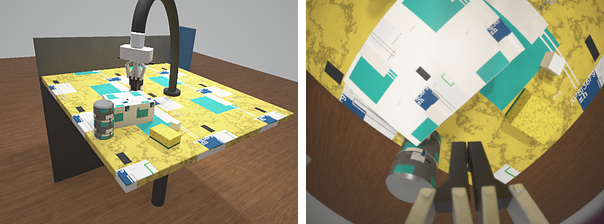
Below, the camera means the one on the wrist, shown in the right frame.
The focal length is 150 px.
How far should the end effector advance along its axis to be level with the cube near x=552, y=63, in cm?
11.4 centimetres
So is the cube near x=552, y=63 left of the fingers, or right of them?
right
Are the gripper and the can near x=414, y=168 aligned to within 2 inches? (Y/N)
N
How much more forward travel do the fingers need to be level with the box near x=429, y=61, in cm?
5.9 centimetres
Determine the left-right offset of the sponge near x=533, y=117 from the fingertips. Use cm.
right 11.9 centimetres
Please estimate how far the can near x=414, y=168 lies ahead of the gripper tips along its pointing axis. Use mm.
39 millimetres
